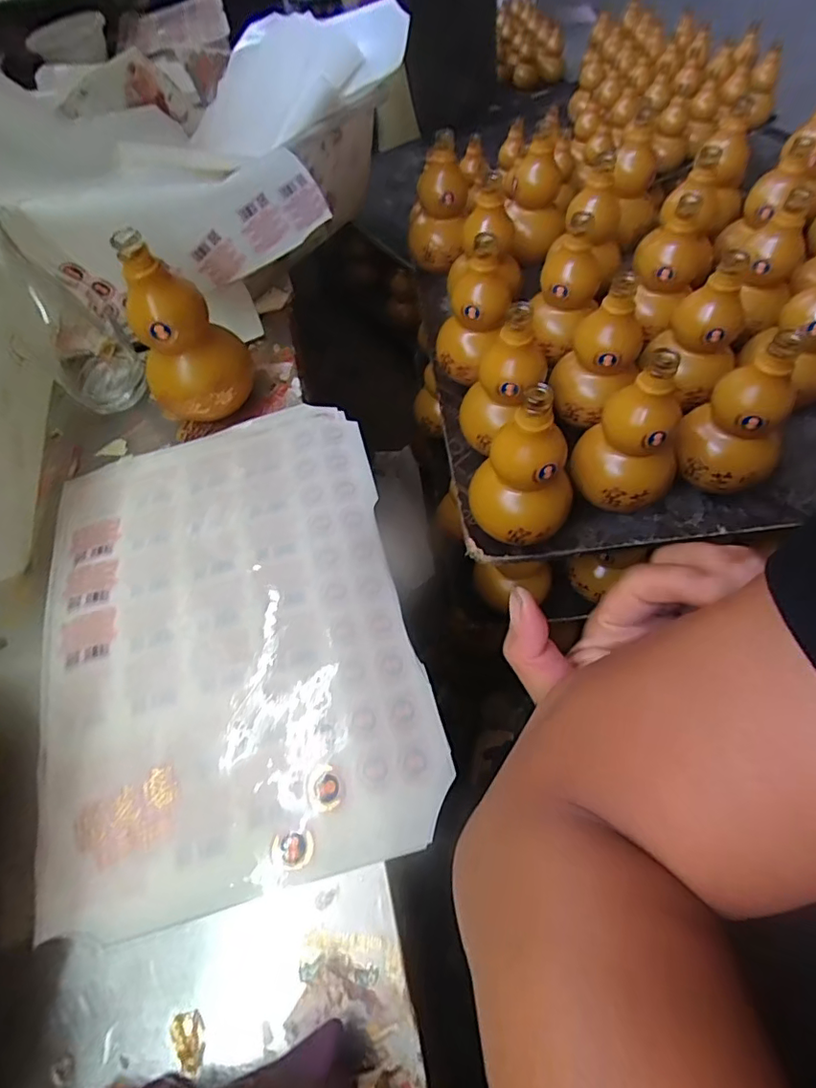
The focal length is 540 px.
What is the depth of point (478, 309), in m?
0.601
